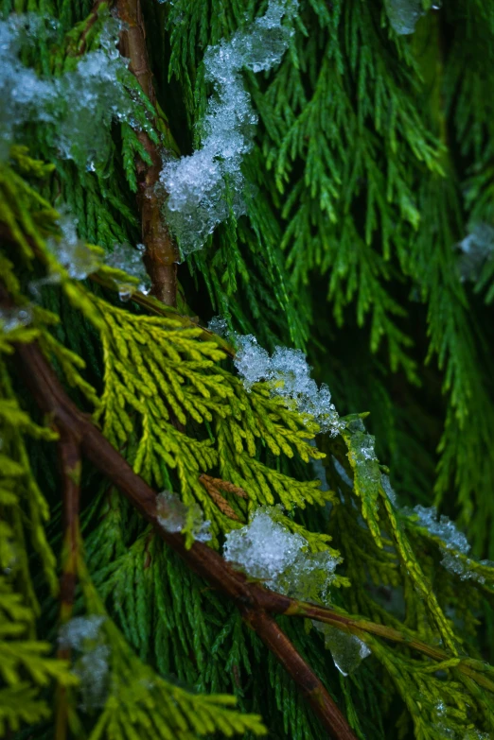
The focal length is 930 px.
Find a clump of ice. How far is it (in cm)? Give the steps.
Pixel: (279, 557)
Endpoints: (234, 529), (328, 586)
Span in the image = √((328 − 234)² + (586 − 529)²) = 110 px
Actual span ≈ 3.8 cm
Depth = focal length × actual span / span in the image = 930 × 3.8 / 110 = 32.1 cm
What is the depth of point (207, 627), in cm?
32.4
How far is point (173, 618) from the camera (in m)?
0.311
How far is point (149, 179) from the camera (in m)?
0.338
